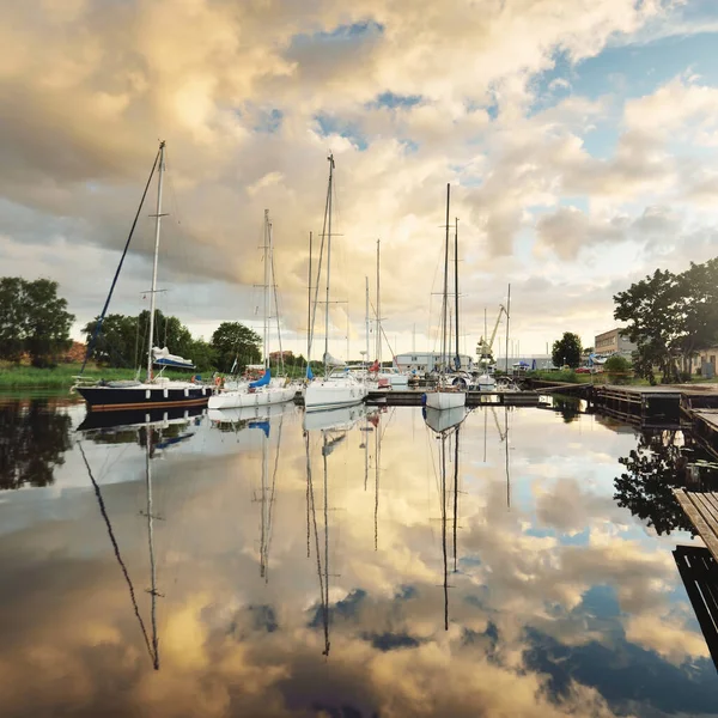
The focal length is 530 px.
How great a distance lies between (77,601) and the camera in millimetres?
8195

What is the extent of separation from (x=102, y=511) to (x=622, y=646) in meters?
11.8

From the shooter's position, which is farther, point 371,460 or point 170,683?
point 371,460

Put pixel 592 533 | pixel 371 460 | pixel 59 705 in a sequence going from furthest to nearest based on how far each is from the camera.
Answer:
pixel 371 460 > pixel 592 533 > pixel 59 705

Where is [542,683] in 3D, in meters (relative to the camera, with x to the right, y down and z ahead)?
(2.15, 3.79, 6.13)

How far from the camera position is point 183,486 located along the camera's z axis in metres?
16.0

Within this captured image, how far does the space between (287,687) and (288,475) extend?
1205 cm

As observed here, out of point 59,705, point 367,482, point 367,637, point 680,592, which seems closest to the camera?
point 59,705

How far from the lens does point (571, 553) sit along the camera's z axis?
34.8 feet

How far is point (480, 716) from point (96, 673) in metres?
4.49

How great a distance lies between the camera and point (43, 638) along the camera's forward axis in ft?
23.1

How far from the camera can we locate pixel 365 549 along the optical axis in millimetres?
10773

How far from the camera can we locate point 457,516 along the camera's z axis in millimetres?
13156

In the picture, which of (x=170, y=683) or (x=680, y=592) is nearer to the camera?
(x=170, y=683)

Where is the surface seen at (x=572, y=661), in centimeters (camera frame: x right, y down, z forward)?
(269, 380, 661)

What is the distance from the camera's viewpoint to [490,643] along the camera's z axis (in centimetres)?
702

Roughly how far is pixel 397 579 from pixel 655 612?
4.01 metres

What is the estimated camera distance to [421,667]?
6445 mm

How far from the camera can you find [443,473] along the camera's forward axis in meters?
18.7

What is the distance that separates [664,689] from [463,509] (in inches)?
307

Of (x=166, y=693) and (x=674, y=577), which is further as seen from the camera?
(x=674, y=577)

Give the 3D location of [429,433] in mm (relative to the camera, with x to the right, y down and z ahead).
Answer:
(3998, 4271, 29984)

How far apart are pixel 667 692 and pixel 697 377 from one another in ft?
235
